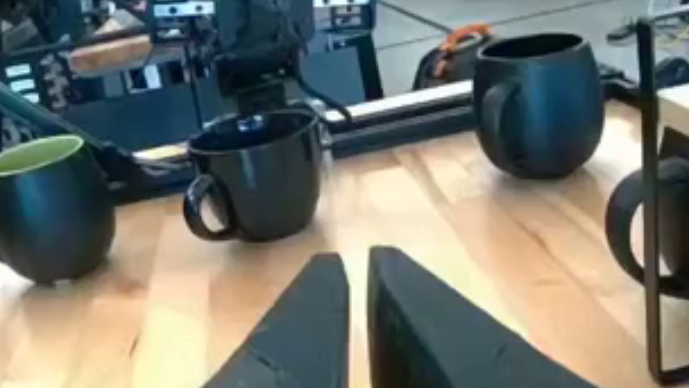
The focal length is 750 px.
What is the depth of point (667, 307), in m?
0.429
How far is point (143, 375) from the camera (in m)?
0.467
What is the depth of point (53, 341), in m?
0.530
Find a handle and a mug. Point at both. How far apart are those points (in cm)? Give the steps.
Handle: pixel (207, 189), depth ~ 61.1 cm
Mug: pixel (257, 150), depth ~ 58.1 cm
Difference in the image plane ~ 5.1 cm
Depth difference = 61.1 - 58.1 = 3.0 cm
Distance = sqrt(difference in the image plane**2 + depth difference**2) = sqrt(5.1**2 + 3.0**2) = 5.9 cm
